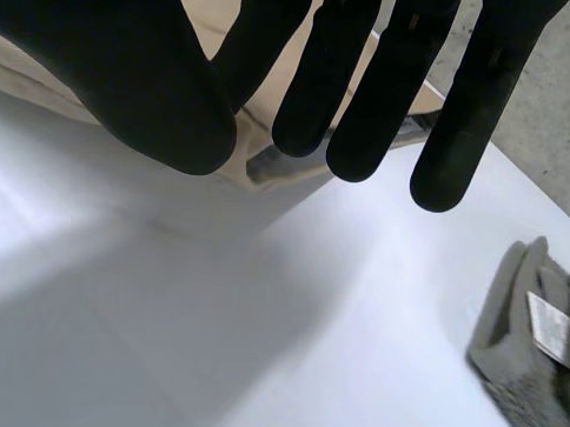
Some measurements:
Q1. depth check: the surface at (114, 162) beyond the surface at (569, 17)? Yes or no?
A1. no

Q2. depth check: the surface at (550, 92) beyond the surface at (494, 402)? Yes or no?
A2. yes

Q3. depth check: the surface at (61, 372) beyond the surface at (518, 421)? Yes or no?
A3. no

